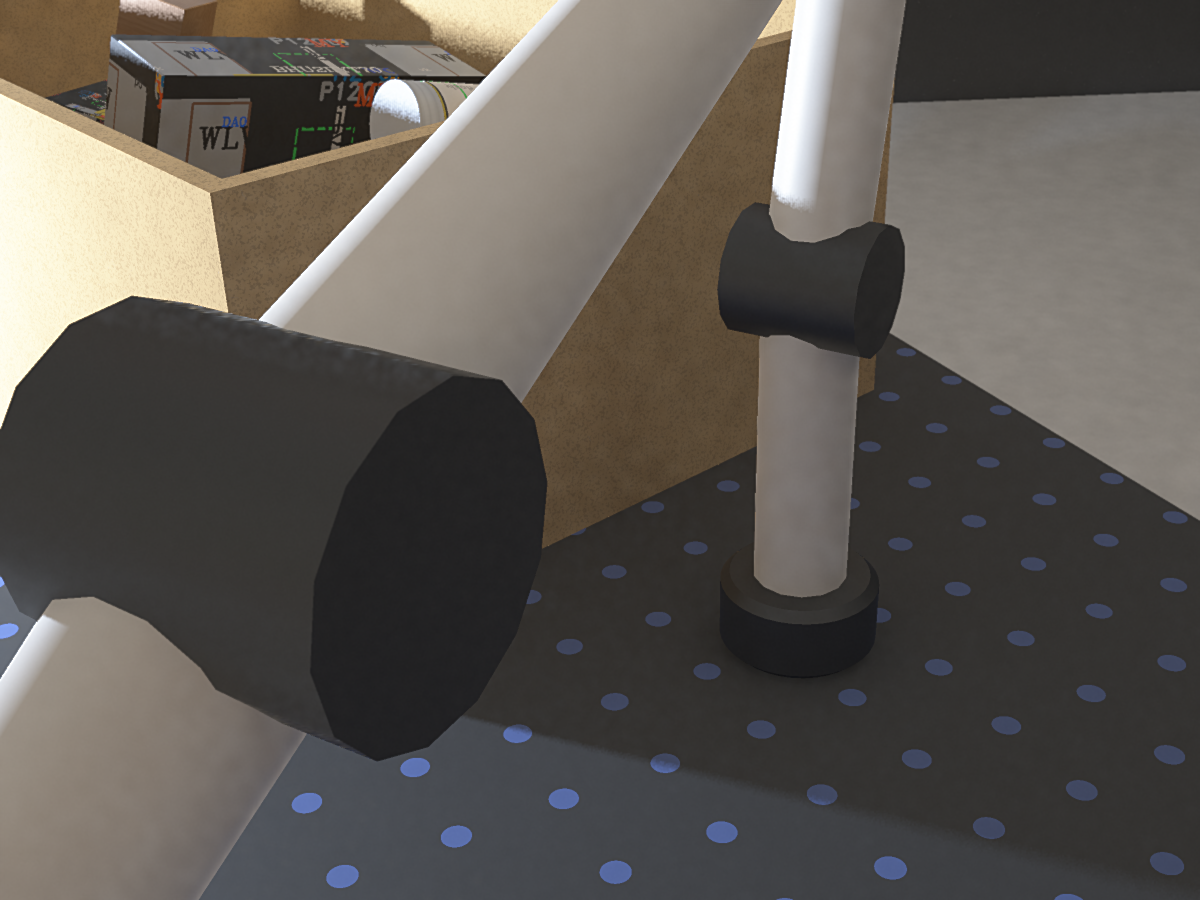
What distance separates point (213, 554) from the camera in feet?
0.617

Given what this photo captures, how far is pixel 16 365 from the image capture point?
0.817m

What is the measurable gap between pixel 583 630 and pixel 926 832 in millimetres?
188

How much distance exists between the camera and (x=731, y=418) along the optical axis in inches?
32.45

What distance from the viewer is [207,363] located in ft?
0.660

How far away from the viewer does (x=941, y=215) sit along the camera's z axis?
10.880ft

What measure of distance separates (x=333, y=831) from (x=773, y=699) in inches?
7.50

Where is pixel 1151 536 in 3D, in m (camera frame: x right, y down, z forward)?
(0.271, 0.042, 0.755)

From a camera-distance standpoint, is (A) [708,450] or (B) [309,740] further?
(A) [708,450]

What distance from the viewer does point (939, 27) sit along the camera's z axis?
3.980 m

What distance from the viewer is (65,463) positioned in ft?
0.659

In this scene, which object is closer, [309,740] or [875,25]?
[875,25]

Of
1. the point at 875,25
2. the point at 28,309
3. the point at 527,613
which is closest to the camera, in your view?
the point at 875,25

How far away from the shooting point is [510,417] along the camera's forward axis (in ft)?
0.691

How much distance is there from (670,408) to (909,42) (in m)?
3.457

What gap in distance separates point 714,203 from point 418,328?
0.549 m

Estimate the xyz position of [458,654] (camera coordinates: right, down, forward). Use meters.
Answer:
(-0.020, 0.028, 0.213)

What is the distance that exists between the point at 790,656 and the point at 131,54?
48.0cm

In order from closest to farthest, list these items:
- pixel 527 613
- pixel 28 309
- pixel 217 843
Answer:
pixel 217 843 < pixel 527 613 < pixel 28 309

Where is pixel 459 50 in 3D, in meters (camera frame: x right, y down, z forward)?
(-0.099, -0.281, 1.082)

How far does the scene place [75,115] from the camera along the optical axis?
66.6 centimetres

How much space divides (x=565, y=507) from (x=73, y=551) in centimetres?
56.2
